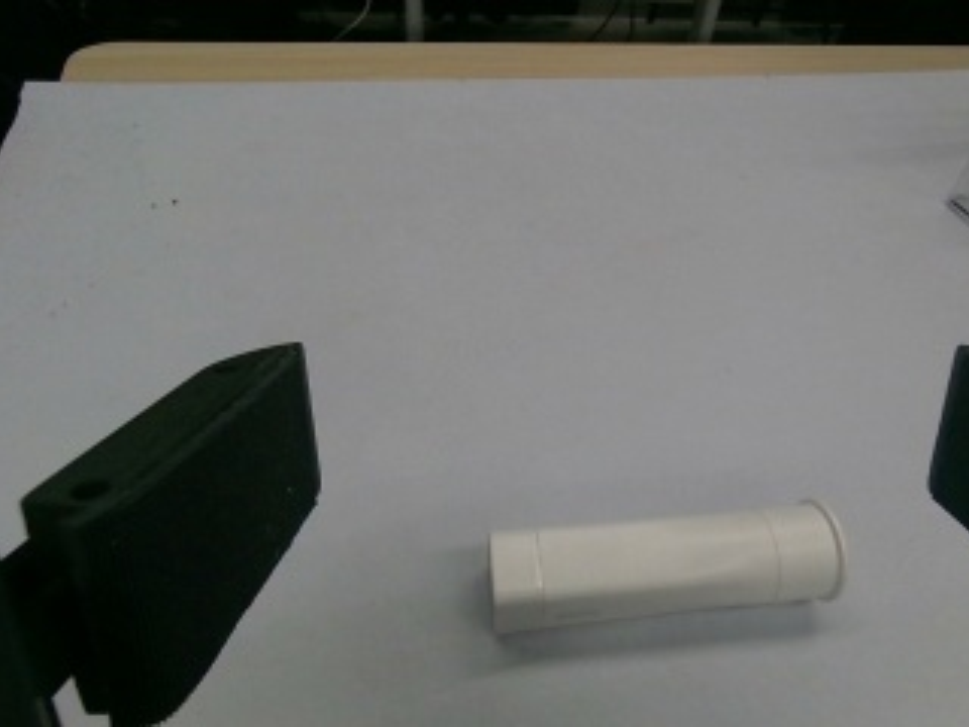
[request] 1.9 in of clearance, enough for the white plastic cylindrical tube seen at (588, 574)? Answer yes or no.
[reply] Yes
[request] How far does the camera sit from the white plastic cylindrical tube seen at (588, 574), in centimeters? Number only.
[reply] 15.7
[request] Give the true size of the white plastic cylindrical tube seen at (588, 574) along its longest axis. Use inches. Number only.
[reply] 3.5
